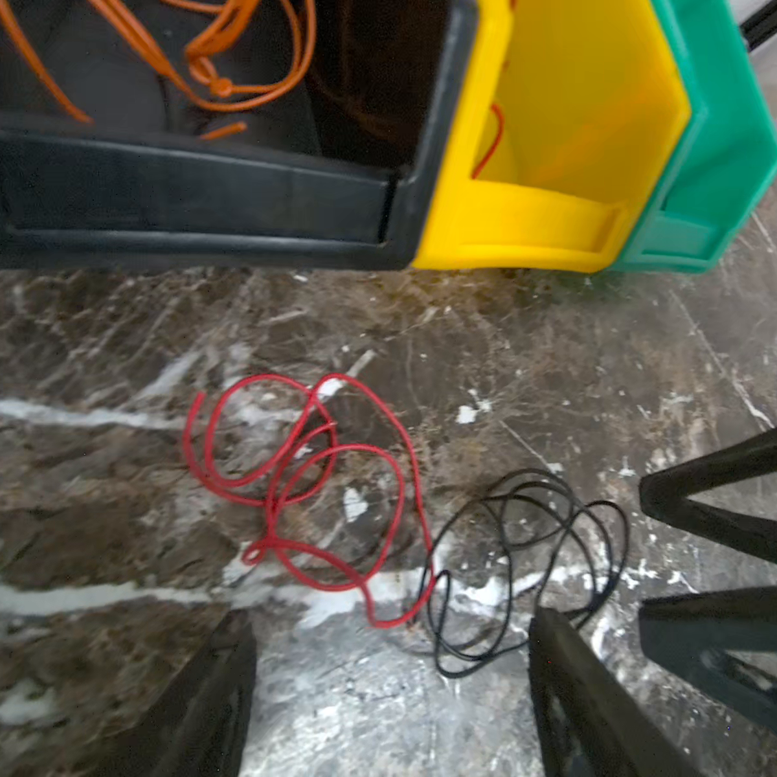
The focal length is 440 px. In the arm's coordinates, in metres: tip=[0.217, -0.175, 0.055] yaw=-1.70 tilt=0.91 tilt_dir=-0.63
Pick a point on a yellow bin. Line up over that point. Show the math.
Yellow bin: at (572, 63)
Where the gripper would land: (304, 608)
Gap right in the image ~ 0.101 m
Gap up in the image ~ 0.219 m
Image right, in the arm's axes = (cos(yaw), sin(yaw)) = (cos(-1.70), sin(-1.70)) = (-0.129, -0.992)
Image up, in the arm's axes = (-sin(yaw), cos(yaw)) = (0.992, -0.129)
Move = gap right * image right + gap up * image up = 0.101 * (-0.129, -0.992) + 0.219 * (0.992, -0.129) = (0.204, -0.128) m
Target = tip + move = (0.217, -0.175) + (0.204, -0.128) = (0.421, -0.303) m
Distance to move = sqrt(0.204**2 + (-0.128)**2) = 0.241 m
Lined up before moving (within 0.02 m)? 0.241 >= 0.02, so no
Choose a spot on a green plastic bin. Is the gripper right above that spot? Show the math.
Green plastic bin: at (727, 160)
Where the gripper would land: (304, 608)
Gap right in the image ~ 0.229 m
Gap up in the image ~ 0.218 m
Image right, in the arm's axes = (cos(yaw), sin(yaw)) = (cos(-1.70), sin(-1.70)) = (-0.129, -0.992)
Image up, in the arm's axes = (-sin(yaw), cos(yaw)) = (0.992, -0.129)
Move = gap right * image right + gap up * image up = 0.229 * (-0.129, -0.992) + 0.218 * (0.992, -0.129) = (0.187, -0.255) m
Target = tip + move = (0.217, -0.175) + (0.187, -0.255) = (0.404, -0.430) m
Distance to move = sqrt(0.187**2 + (-0.255)**2) = 0.316 m
Lined up (within 0.02 m)? 0.316 >= 0.02, so no
